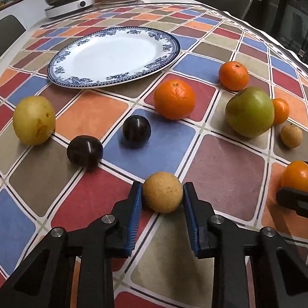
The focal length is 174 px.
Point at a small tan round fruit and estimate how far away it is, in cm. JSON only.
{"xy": [162, 192], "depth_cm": 10.5}
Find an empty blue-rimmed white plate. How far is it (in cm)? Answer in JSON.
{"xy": [136, 75], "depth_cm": 19.0}
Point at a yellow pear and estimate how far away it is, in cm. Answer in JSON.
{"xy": [34, 120], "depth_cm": 12.1}
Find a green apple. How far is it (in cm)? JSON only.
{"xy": [250, 111], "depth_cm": 13.2}
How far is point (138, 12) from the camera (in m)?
0.44
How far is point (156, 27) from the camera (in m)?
0.34
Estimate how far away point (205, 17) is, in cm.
43.4
